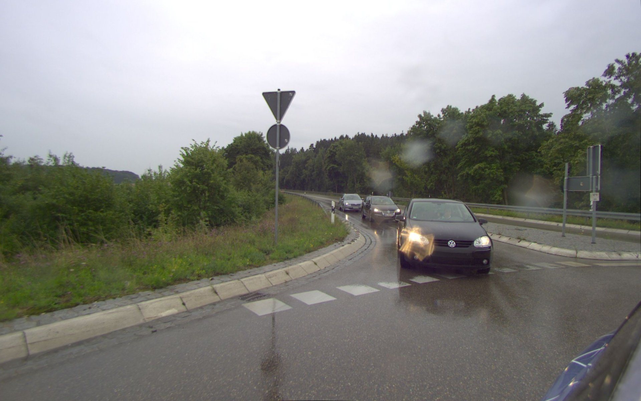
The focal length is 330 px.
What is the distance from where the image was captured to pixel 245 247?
6.67 meters

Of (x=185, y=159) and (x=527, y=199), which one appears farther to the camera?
(x=527, y=199)

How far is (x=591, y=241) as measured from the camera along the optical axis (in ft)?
33.3

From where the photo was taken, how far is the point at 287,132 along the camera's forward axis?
804 cm

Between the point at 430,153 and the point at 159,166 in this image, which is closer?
the point at 159,166

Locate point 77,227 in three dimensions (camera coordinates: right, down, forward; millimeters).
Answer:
(-7457, 924, 10338)

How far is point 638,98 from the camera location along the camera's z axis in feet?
78.0

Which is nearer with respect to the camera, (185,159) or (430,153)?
(185,159)

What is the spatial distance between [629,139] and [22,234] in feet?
123

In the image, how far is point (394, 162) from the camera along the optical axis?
5991cm

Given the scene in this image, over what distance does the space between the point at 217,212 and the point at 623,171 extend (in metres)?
29.9

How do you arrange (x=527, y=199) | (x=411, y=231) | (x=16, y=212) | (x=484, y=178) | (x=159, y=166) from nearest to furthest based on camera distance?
(x=411, y=231) → (x=16, y=212) → (x=159, y=166) → (x=527, y=199) → (x=484, y=178)

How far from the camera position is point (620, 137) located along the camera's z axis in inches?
1010

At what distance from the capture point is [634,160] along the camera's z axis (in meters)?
26.3

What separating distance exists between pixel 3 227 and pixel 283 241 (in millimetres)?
7441

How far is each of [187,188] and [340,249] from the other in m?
10.7

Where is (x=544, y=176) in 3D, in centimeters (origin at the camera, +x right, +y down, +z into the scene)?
(2312, -193, 3357)

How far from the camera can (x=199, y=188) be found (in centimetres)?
1607

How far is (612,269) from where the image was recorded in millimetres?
7066

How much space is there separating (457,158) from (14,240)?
46334 mm

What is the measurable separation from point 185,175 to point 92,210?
5594mm

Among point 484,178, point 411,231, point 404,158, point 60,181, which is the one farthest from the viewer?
point 404,158

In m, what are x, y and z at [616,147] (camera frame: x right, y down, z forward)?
(23.98, -3.79, 26.46)
